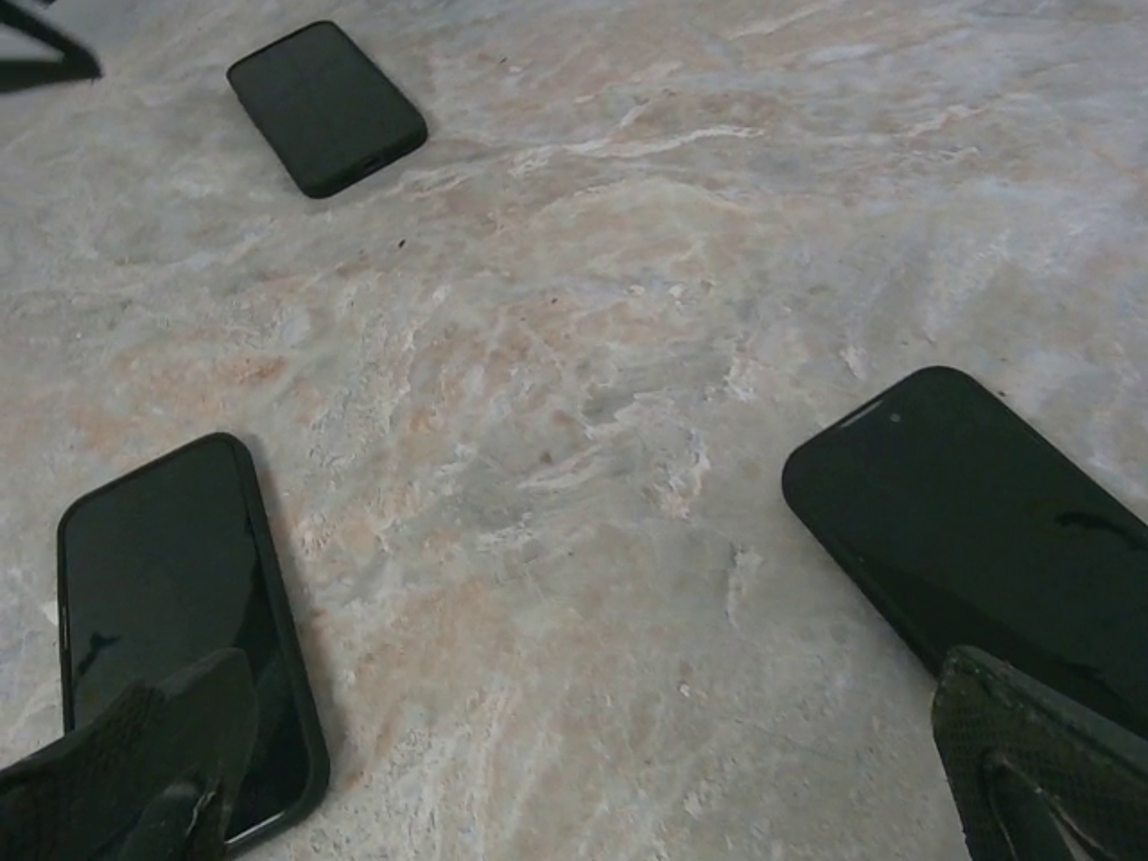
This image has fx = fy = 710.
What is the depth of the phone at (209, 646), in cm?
24.1
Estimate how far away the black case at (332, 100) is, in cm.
39.6
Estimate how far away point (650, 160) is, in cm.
32.7
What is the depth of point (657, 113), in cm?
34.5
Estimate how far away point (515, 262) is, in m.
0.307
